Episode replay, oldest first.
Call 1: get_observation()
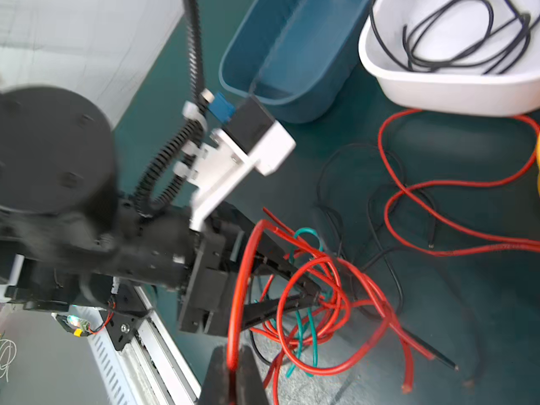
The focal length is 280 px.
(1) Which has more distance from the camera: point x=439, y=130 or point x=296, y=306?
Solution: Point x=439, y=130
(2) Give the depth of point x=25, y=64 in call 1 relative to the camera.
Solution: 18.7 inches
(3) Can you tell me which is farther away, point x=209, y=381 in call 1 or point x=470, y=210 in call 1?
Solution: Point x=470, y=210 in call 1
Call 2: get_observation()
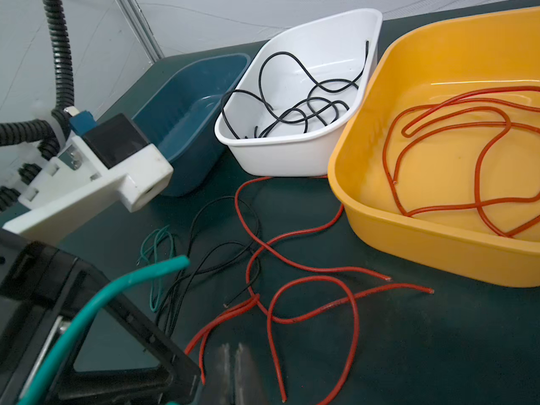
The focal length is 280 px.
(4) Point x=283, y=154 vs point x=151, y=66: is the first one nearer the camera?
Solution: Yes
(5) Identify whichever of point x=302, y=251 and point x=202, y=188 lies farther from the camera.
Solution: Point x=202, y=188
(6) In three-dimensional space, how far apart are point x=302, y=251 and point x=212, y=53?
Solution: 23.3 inches
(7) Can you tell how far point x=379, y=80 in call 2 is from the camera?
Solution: 11.7 inches
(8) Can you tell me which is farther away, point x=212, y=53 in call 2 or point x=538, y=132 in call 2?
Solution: Point x=212, y=53 in call 2
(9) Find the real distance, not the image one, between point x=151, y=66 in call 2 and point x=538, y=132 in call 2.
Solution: 33.6 inches
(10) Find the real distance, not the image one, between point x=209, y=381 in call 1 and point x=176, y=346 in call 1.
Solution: 12.9 inches
